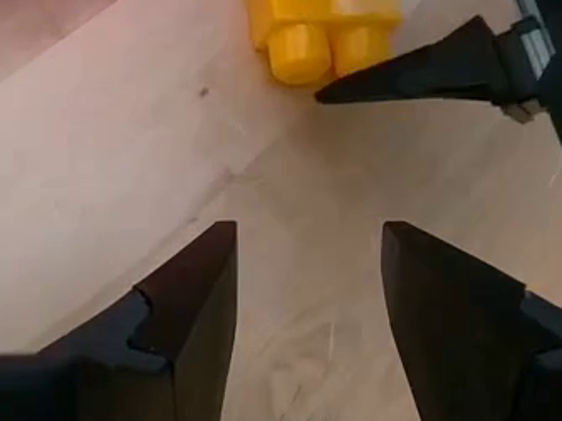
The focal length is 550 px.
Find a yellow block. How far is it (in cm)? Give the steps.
Position in the image: (321, 7)
Opposite edges: (249, 13), (402, 19)
Span in pixels = sqrt((402 - 249)^2 + (19 - 13)^2) = 153 px
Actual span: about 7.1 cm
Distance from the camera = focal length * actual span / span in pixels = 550 * 7.1 / 153 = 25.5 cm
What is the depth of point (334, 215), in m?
0.255
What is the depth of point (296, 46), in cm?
24.0
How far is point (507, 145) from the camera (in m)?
0.294
